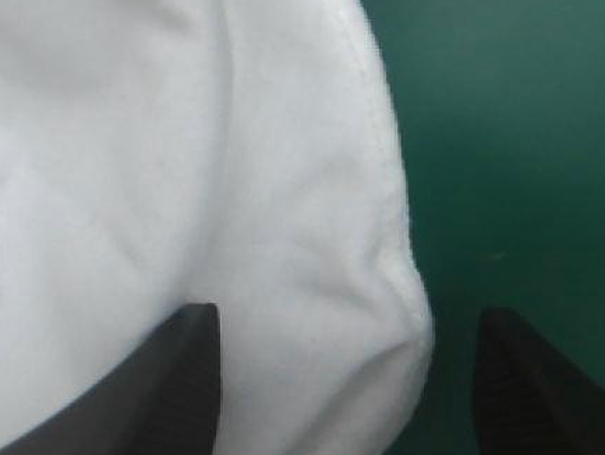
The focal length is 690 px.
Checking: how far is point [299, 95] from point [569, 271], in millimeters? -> 63
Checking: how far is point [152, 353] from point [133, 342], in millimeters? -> 31
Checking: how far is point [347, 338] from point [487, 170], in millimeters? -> 40
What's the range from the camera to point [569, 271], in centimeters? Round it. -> 13
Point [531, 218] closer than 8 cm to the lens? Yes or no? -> No.
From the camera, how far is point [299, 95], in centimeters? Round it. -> 12
